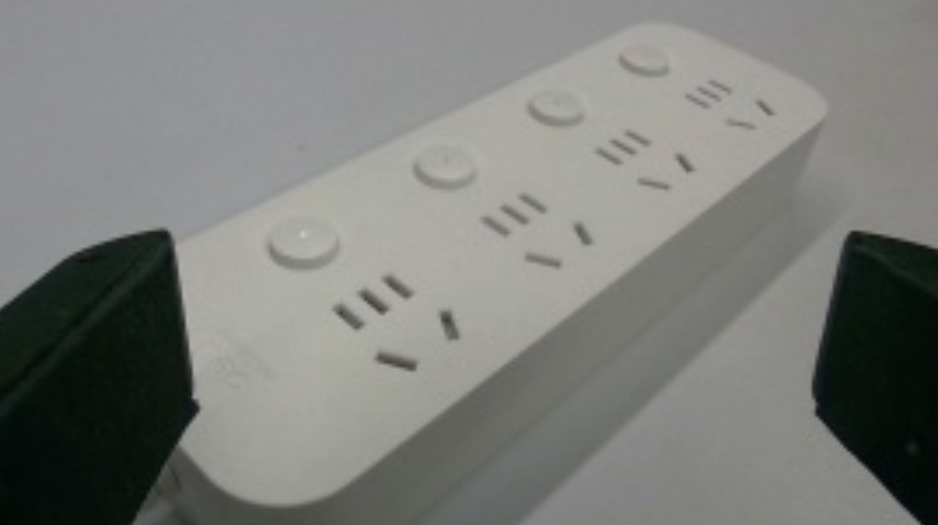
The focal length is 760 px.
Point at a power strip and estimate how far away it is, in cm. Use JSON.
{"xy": [414, 295], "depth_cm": 15.2}
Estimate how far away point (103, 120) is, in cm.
24.0
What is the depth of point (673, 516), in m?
0.156
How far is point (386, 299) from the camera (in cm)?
15.1
